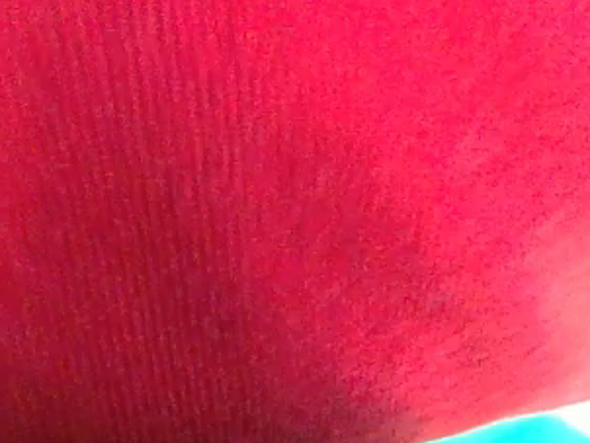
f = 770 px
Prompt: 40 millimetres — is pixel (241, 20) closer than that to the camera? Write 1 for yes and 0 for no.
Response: 0

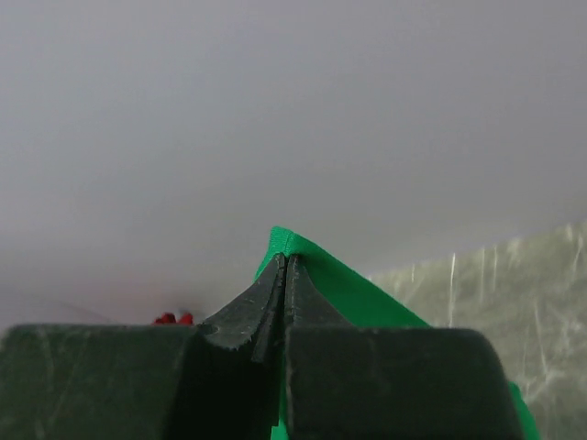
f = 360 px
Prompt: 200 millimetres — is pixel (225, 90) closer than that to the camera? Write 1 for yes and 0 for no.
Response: 0

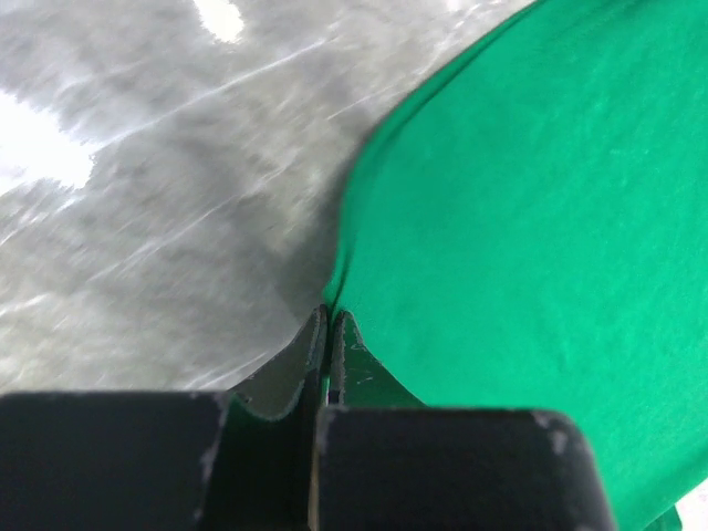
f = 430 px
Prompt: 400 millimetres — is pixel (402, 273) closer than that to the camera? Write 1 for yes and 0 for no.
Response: 1

